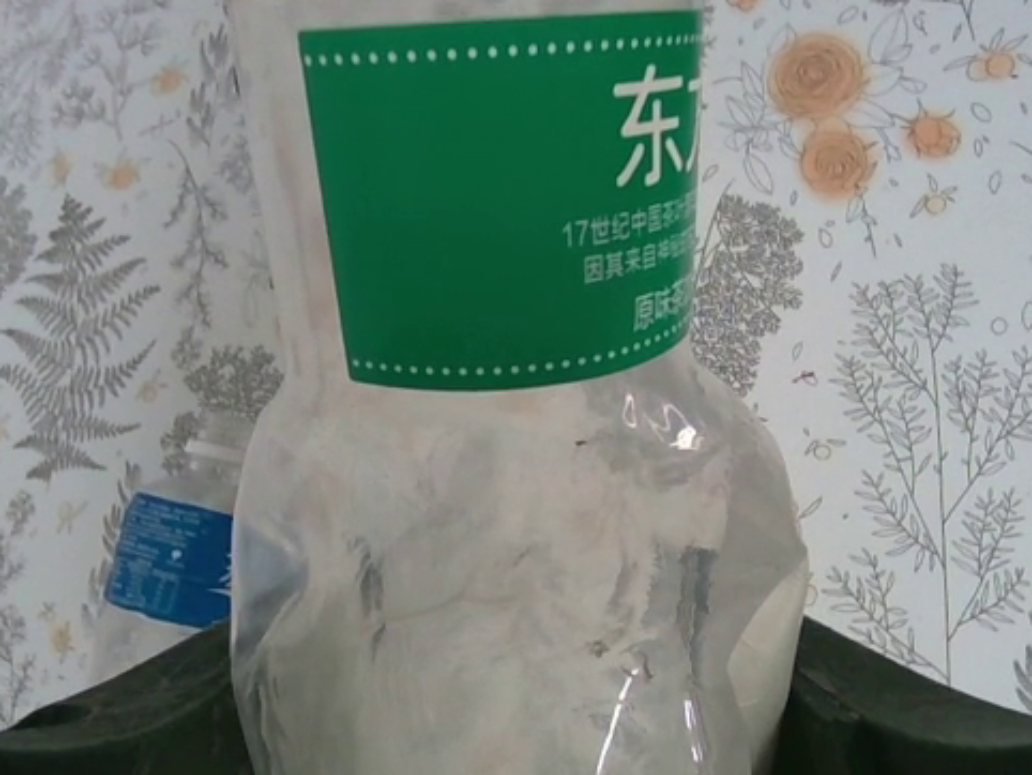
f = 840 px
Prompt: how wide would u say the green label is
In centimeters, please.
Response: approximately 3.0 cm

Prompt: Work out how far the green label is from the camera's viewpoint. In centimeters, please.
Response: approximately 6.0 cm

